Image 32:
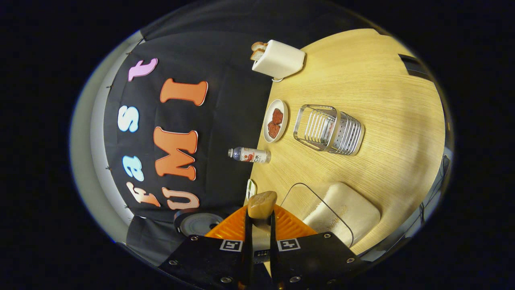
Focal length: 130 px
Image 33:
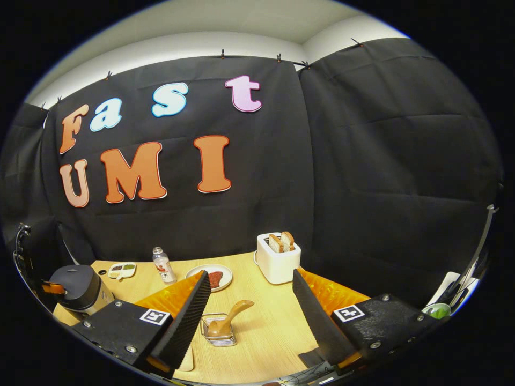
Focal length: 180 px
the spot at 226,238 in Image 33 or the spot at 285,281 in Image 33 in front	The spot at 285,281 in Image 33.
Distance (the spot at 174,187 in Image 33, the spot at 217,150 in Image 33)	28 cm.
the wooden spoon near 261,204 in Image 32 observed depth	11 cm.
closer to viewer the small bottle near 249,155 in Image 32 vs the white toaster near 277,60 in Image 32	The white toaster.
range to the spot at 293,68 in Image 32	36 cm.
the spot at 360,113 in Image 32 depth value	18 cm.
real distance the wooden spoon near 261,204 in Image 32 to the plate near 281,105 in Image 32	47 cm.
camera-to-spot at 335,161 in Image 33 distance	80 cm.
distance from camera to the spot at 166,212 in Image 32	75 cm.
